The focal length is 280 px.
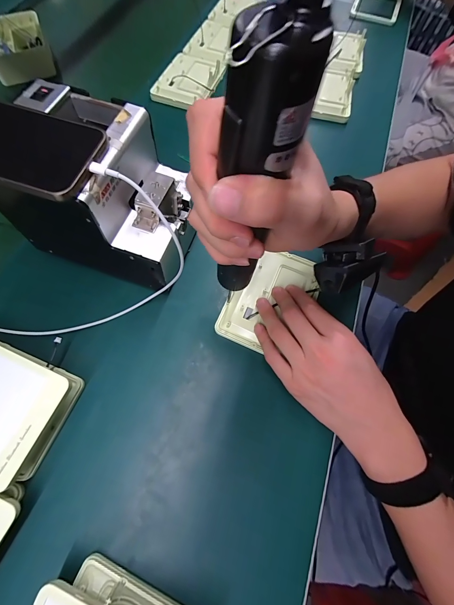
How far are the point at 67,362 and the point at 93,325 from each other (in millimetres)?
47

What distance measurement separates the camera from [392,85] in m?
0.555

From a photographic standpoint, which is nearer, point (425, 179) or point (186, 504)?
point (186, 504)

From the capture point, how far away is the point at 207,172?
0.477 ft

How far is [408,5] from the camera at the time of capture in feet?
2.174

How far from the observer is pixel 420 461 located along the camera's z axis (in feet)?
0.852

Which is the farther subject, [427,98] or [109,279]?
[427,98]

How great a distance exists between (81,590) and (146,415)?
0.436 feet

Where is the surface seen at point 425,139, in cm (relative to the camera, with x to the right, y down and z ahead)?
(51.7, -43.0, 74.5)

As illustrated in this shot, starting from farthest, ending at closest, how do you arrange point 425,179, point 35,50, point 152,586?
point 35,50, point 425,179, point 152,586

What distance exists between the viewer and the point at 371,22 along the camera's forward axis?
606 millimetres

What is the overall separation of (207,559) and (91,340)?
23.6 cm

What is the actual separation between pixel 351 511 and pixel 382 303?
1.115 ft

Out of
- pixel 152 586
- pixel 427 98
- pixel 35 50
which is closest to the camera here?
pixel 152 586

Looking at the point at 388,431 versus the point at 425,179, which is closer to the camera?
the point at 388,431

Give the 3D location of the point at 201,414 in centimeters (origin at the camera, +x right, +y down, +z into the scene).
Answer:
(-2.8, 11.7, 30.4)

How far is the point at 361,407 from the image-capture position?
265 millimetres

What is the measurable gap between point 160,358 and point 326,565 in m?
0.418

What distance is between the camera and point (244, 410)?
0.310 meters

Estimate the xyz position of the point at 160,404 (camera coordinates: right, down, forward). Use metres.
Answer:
(-0.072, 0.107, 0.303)

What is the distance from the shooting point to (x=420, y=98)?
753 millimetres

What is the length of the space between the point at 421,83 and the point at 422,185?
2.533 ft

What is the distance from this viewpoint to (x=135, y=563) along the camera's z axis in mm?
253
